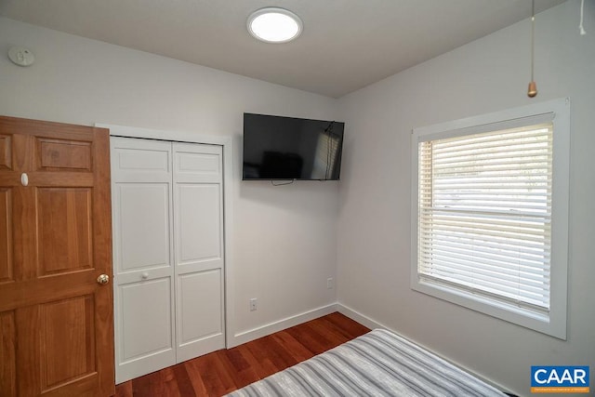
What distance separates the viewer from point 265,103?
269 cm

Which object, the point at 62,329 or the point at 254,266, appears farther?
the point at 254,266

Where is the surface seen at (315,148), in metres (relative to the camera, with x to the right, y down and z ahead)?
(0.20, -0.55, 2.72)

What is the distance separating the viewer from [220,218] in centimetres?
247

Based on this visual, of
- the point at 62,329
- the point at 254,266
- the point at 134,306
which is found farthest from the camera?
the point at 254,266

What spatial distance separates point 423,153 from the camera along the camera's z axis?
232cm

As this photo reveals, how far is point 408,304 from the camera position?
2.44 meters

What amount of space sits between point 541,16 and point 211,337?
3.61m

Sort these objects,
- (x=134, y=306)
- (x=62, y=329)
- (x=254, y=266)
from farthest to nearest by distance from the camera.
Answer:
(x=254, y=266), (x=134, y=306), (x=62, y=329)

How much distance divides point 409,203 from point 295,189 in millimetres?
1232

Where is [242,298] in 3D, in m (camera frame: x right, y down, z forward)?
(-0.58, 1.04, 2.60)

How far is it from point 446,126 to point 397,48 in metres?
0.76

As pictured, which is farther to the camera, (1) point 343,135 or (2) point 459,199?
(1) point 343,135

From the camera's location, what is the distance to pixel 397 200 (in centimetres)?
252

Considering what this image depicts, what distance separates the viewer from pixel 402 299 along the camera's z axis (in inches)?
98.3

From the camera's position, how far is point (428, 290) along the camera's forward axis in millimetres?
2256

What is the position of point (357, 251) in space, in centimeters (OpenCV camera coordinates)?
(72, 64, 300)

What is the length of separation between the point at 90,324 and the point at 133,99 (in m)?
1.73

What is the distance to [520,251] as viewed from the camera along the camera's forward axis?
176 centimetres

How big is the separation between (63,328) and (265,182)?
193 centimetres

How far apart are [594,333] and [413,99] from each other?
2.06 metres

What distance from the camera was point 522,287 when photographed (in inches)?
68.9
